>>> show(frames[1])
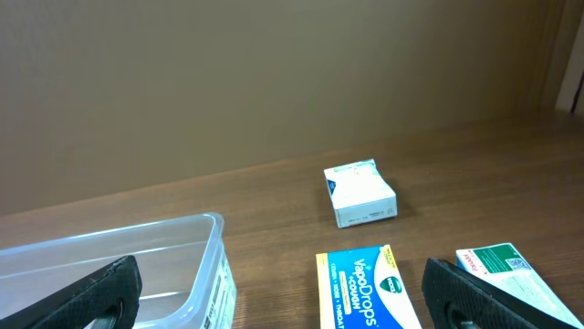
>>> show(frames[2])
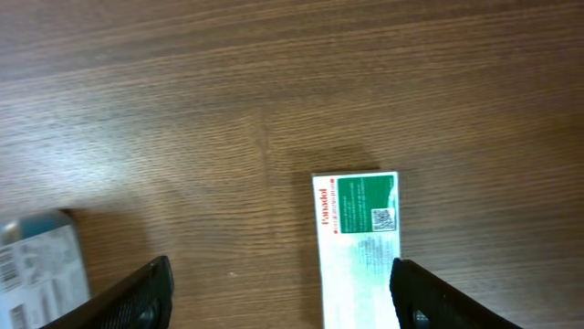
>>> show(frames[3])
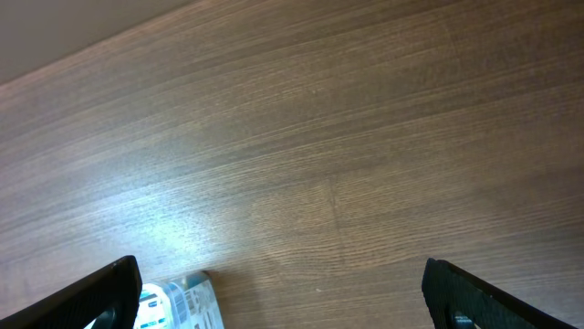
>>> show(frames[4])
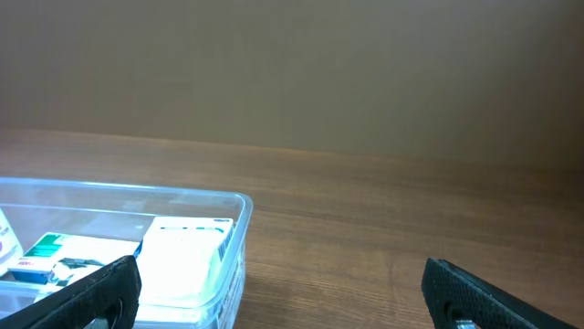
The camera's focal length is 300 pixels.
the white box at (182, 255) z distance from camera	0.246 metres
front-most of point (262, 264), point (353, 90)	Point (262, 264)
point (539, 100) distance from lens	0.510 metres
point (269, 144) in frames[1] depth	0.622 metres
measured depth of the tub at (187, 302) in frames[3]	0.284 metres
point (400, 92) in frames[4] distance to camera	0.544 metres
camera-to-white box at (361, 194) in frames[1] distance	0.396 metres
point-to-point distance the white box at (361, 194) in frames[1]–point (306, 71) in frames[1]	0.279 metres
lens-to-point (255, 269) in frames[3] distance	0.337 metres
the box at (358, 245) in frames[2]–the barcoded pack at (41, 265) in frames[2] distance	0.193 metres
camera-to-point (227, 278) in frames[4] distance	0.209 metres
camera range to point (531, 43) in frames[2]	0.200 metres
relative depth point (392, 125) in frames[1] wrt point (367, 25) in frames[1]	0.082 metres
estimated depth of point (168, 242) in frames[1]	0.319 metres
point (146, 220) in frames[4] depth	0.314 metres
